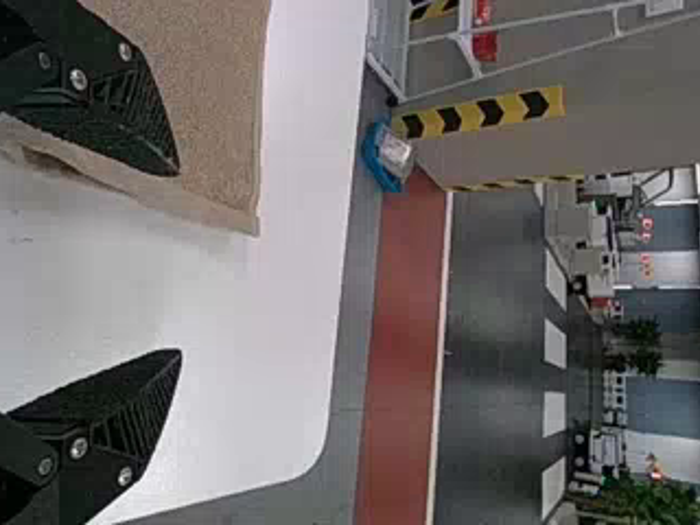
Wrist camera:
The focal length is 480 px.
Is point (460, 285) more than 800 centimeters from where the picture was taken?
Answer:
no
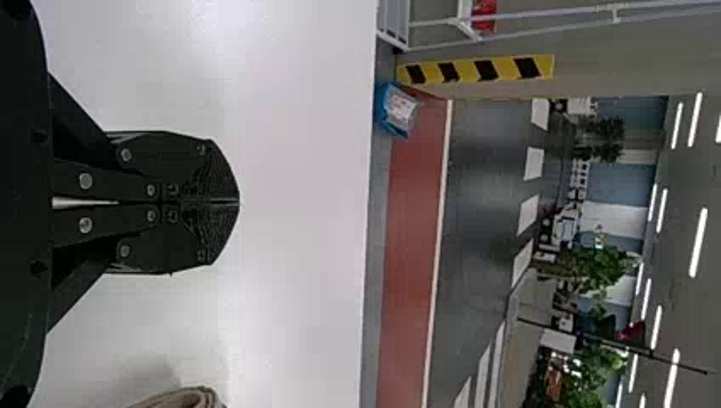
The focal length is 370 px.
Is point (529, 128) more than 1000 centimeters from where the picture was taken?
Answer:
no
